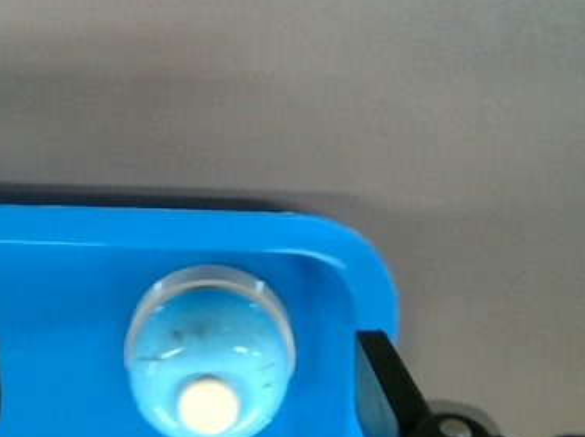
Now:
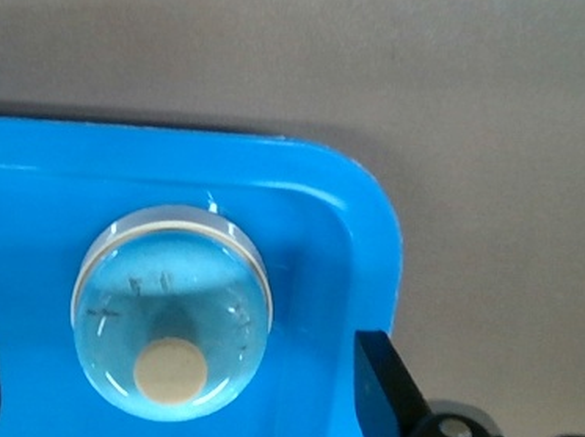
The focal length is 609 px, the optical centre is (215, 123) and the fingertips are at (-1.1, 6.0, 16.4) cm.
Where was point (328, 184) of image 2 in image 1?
[331, 249]
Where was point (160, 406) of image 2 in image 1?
[201, 434]
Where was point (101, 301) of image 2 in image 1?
[149, 348]
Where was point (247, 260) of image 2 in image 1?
[270, 311]
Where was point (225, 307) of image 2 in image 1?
[251, 351]
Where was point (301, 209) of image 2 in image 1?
[313, 268]
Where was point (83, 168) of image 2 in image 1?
[131, 243]
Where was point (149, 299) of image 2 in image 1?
[188, 346]
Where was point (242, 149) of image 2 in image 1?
[257, 224]
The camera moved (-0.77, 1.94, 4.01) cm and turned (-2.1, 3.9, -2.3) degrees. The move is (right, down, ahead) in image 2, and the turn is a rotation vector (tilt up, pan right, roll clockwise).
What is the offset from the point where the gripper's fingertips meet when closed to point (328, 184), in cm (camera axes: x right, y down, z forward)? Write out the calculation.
Same point in image 1: (331, 249)
Lens distortion: small
Without the rotation = (331, 249) rotated by (2.1, -3.9, 2.3) degrees = (283, 228)
Parallax in x = 283 - 328 = -45 px
Pixels from centre = 283 - 215 = 68 px
Depth = (focal length × move right - pixels from centre × move ahead) / parallax = (609 × (-0.77) - 68 × 4.01) / (-45) = (-468.93 - 272.68) / (-45) = -741.61 / (-45) = 16.5 cm
Right of the camera = (x - centre x) × depth / focal length = (328 - 215) × 16.5 / 609 = 3.1 cm
Down from the camera = (y - centre y) × depth / focal length = (184 - 123) × 16.5 / 609 = 1.7 cm
From the fingertips = (right, down, depth) - fingertips = (3.1, 1.7, 16.5) - (-1.1, 6.0, 16.4) = (4.2, -4.3, 0.1) cm
If I closed now, would that point be between the fingertips? no
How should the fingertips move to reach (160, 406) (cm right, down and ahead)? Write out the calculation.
Same point in image 1: (201, 434)
Lens distortion: small
Without the rotation = (201, 434) rotated by (2.1, -3.9, 2.3) degrees = (148, 406)
Parallax in x = 148 - 160 = -12 px
Pixels from centre = 148 - 215 = -67 px
Depth = (focal length × move right - pixels from centre × move ahead) / parallax = (609 × (-0.77) - (-67) × 4.01) / (-12) = (-468.93 - (-268.67)) / (-12) = -200.26 / (-12) = 16.7 cm
Right of the camera = (x - centre x) × depth / focal length = (160 - 215) × 16.7 / 609 = -1.5 cm
Down from the camera = (y - centre y) × depth / focal length = (406 - 123) × 16.7 / 609 = 7.8 cm
From the fingertips = (right, down, depth) - fingertips = (-1.5, 7.8, 16.7) - (-1.1, 6.0, 16.4) = (-0.4, 1.8, 0.3) cm
If I closed now, would that point be between the fingertips? no
